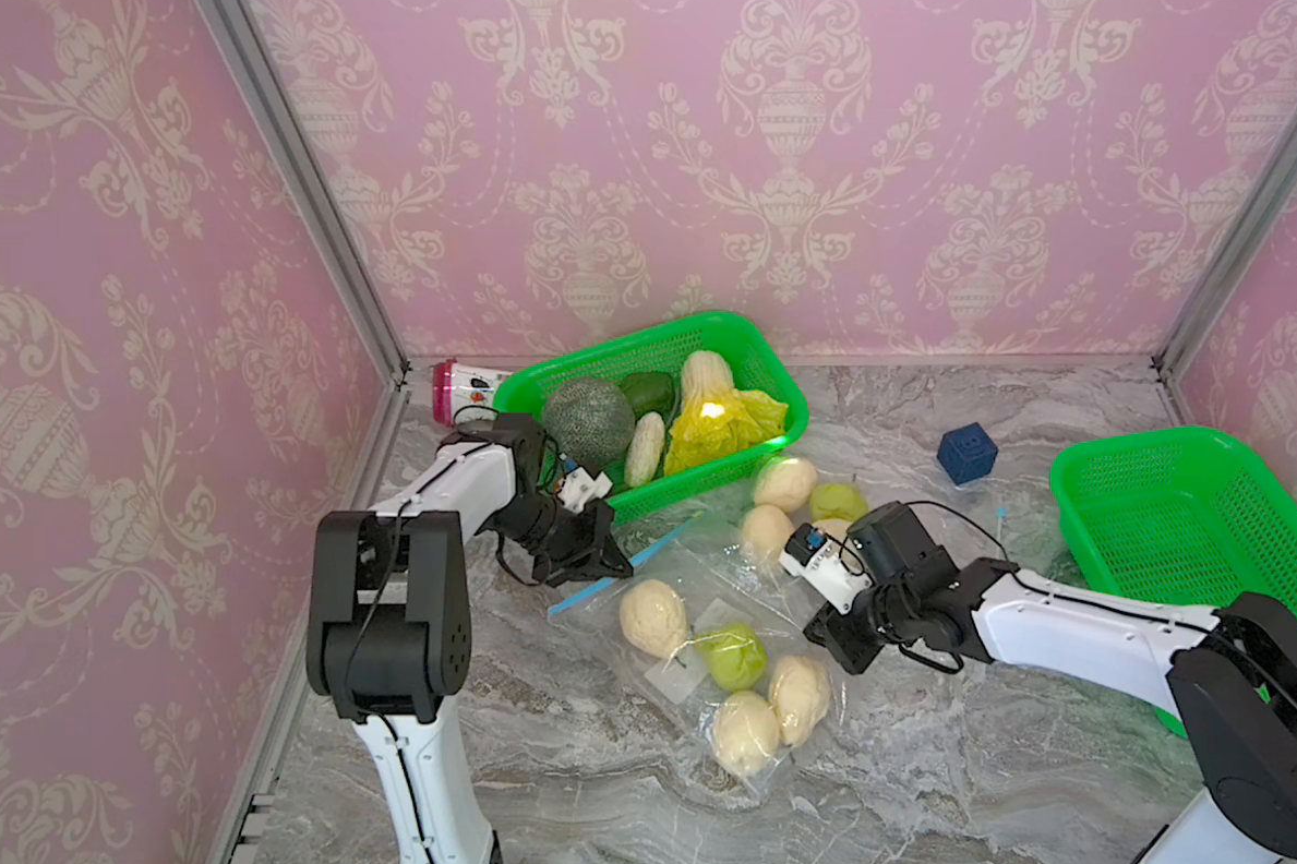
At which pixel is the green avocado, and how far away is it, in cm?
(658, 392), 111.6 cm
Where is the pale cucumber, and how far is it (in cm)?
(646, 447), 107.2 cm
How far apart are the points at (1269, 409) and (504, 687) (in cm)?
101.2
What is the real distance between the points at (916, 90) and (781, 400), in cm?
40.5
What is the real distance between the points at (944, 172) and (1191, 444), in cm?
45.9
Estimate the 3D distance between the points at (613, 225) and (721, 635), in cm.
55.4
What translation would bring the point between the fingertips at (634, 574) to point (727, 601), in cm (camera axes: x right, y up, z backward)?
10.8, -2.8, 1.7
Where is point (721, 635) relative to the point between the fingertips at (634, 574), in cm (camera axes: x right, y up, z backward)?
10.3, -5.3, 7.6
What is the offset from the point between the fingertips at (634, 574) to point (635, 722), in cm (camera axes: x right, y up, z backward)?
0.8, -15.3, 5.6
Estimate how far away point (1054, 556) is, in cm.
101.8
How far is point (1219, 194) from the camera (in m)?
1.037
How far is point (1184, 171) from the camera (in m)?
1.014
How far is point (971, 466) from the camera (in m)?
1.057
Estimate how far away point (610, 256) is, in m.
1.111
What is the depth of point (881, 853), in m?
0.803
